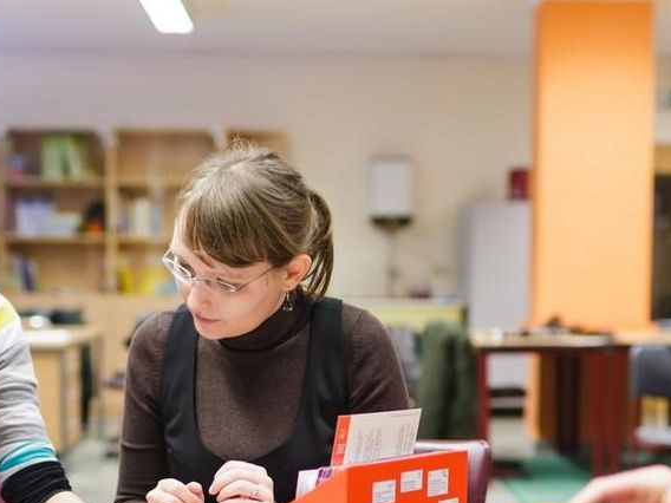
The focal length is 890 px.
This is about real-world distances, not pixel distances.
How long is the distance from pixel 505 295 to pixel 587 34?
95.0 inches

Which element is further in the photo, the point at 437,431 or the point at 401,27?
the point at 401,27

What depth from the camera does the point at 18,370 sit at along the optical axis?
159 centimetres

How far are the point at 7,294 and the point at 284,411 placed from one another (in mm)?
6536

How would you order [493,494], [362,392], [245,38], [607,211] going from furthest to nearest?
[245,38] → [607,211] → [493,494] → [362,392]

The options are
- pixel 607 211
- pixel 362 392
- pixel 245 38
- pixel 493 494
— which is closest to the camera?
pixel 362 392

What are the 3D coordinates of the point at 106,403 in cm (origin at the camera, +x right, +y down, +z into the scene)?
(-192, 127, 745)

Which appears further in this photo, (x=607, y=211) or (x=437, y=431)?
(x=607, y=211)

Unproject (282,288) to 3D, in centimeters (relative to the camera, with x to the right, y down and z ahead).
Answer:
(-9, 7, 158)

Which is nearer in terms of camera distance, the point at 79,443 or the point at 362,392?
the point at 362,392

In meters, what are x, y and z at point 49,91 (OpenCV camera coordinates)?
(-2.56, -1.43, 7.86)

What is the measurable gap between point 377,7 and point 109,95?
2.81 meters

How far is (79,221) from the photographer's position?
7697 millimetres

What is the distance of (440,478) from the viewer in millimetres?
1123

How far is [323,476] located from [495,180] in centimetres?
721

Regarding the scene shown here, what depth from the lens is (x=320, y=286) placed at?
167cm

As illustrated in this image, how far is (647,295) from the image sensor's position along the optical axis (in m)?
6.09

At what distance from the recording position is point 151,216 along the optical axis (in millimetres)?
7707

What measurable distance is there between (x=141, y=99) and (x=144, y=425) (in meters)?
6.65

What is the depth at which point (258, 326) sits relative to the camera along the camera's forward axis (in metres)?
1.60

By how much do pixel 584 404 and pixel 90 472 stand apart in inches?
129

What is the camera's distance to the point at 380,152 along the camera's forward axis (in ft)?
26.4

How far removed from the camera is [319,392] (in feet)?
5.19
